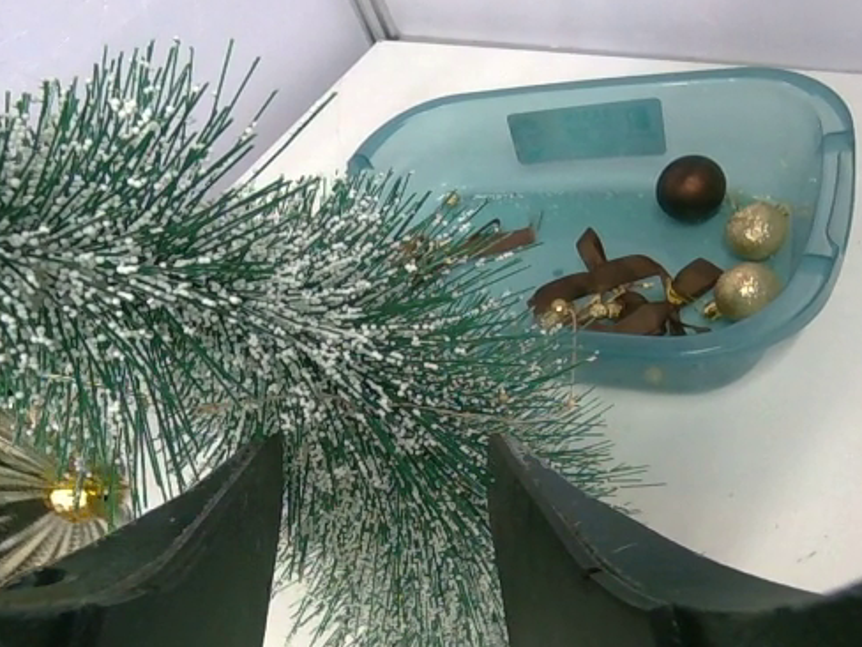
Q1. distance from fingertips to the tub at pixel (831, 209)? [cm] Just the number.
A1. 36.0

Q2. how much further forward from the fingertips to the dark brown ball at pixel (691, 186)
[cm] Just the number.
A2. 33.2

Q3. For the next grasp on the dark brown ball at pixel (691, 186), shift left or shift right?
A3. right

